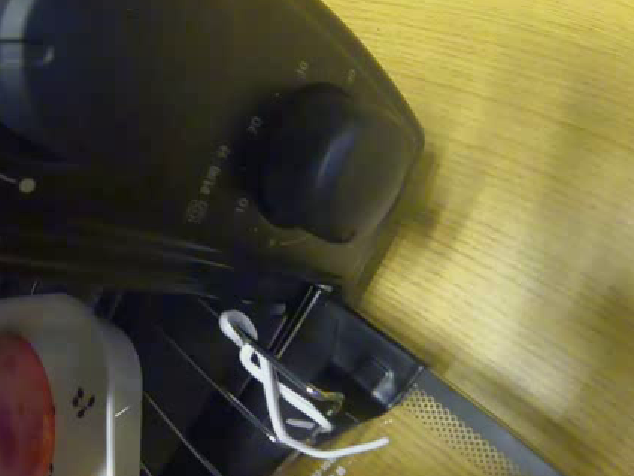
Between the surface at (x=387, y=260) and the surface at (x=367, y=143), the distance is 3.6 inches.
The range from the camera to the surface at (x=18, y=172) is 2.3 inches.
The distance from the surface at (x=533, y=366) to the surface at (x=17, y=232) is 6.1 inches.
The segment joining the surface at (x=325, y=309) and the surface at (x=193, y=118) has a length of 3.4 inches.
Measured from the camera, the surface at (x=533, y=366) sits behind the surface at (x=193, y=118) by 2.7 inches.
The surface at (x=367, y=143) sits 3.9 inches from the camera.
